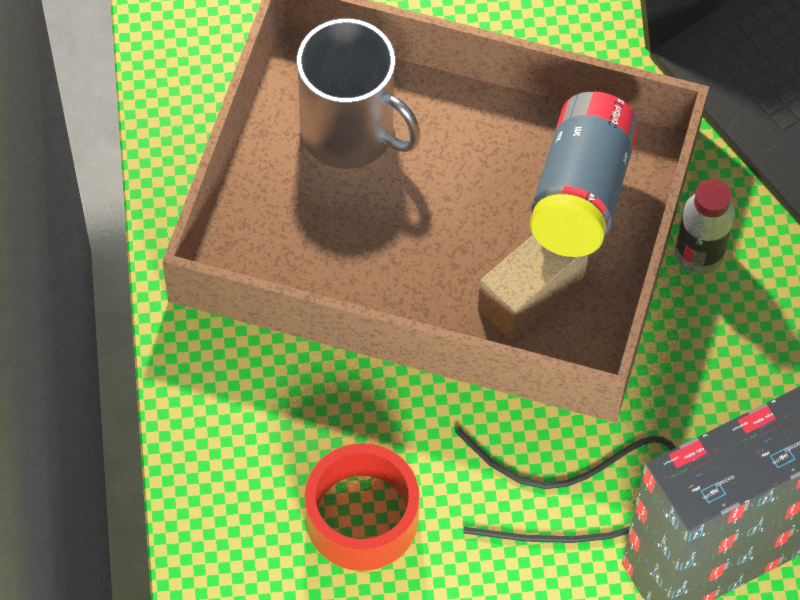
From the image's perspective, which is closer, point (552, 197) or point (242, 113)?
point (552, 197)

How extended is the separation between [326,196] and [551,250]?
223 mm

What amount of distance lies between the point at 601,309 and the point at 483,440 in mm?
161

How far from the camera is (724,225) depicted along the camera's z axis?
2.23 m

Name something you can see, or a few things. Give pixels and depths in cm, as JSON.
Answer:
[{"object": "box", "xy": [527, 286], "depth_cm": 222.1}]

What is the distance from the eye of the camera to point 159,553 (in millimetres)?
2173

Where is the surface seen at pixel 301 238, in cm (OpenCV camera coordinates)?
(-8.6, -5.4, 230.4)

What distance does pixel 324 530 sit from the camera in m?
2.13

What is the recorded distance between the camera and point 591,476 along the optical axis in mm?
2205

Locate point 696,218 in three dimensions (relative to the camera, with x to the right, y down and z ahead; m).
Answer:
(0.250, -0.069, 2.227)

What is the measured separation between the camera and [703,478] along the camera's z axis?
1.98 m

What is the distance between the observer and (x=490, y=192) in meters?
2.33

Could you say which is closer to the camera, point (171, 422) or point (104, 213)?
point (171, 422)

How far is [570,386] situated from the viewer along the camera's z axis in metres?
2.19

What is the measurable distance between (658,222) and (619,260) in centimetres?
5.2

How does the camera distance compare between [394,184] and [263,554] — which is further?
[394,184]

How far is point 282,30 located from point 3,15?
0.859 ft

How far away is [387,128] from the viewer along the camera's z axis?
7.595ft
